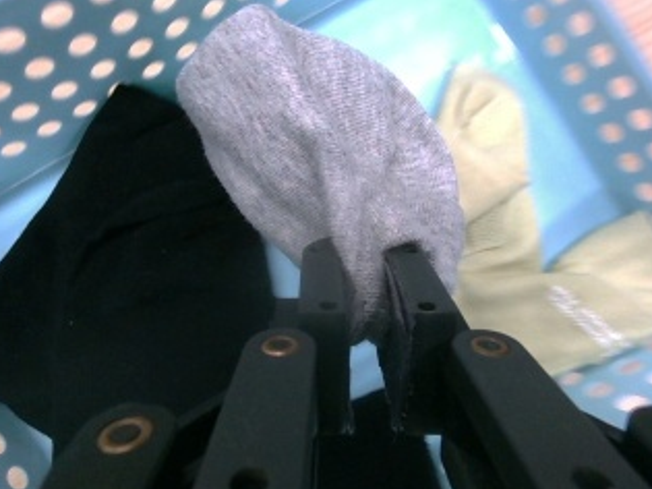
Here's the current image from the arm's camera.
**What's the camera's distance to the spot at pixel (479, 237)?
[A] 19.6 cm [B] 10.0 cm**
[A]

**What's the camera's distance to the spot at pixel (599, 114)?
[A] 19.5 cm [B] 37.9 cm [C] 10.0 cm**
[A]

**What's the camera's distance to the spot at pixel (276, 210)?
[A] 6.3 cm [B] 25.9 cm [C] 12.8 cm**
[C]

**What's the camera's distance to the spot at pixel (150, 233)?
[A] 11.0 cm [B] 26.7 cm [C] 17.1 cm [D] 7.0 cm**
[C]

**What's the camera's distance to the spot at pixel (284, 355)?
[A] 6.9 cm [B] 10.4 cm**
[A]

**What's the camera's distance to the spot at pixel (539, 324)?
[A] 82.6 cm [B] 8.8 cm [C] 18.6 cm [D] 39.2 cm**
[C]

